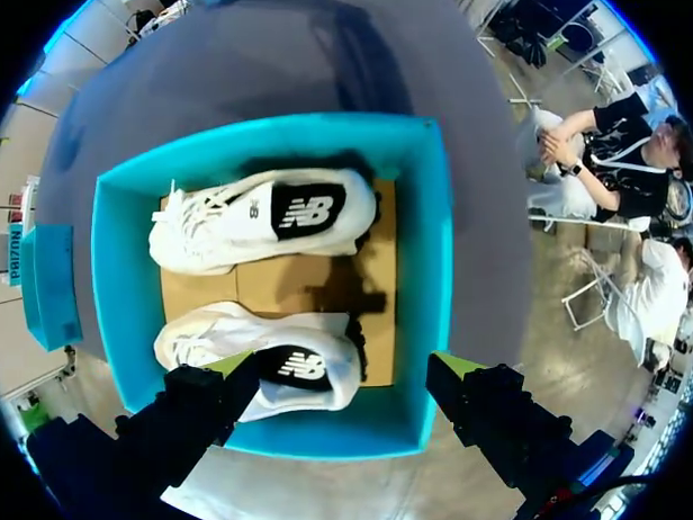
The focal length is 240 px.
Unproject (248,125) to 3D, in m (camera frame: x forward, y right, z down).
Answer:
(0.153, -0.076, -0.106)

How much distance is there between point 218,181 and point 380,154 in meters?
0.206

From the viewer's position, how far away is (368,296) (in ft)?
0.971

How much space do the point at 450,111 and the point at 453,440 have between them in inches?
69.84

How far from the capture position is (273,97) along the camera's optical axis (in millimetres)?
289

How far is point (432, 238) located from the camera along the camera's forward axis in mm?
179

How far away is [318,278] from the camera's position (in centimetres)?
29.4

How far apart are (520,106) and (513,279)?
5.340 feet

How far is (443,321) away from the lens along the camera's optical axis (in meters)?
0.162

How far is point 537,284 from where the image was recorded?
1.103 metres

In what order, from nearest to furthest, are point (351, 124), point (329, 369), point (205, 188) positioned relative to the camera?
point (351, 124)
point (329, 369)
point (205, 188)

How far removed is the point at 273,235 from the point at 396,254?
0.530 ft

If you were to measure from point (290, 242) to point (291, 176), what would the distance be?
0.061m

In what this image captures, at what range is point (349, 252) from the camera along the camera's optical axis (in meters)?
0.284

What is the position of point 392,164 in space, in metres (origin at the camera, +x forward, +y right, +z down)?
(0.240, 0.049, -0.103)

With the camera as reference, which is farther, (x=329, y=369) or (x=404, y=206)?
(x=404, y=206)

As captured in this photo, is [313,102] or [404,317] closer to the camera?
[404,317]

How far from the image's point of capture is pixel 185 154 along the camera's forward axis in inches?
6.78

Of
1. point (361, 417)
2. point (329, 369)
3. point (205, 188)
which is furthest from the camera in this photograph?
point (205, 188)

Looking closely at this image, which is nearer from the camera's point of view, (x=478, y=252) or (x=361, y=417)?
(x=361, y=417)

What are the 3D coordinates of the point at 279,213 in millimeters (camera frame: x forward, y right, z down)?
(249, -73, -51)

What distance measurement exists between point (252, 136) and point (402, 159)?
0.145 m

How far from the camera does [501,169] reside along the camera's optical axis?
0.980 ft
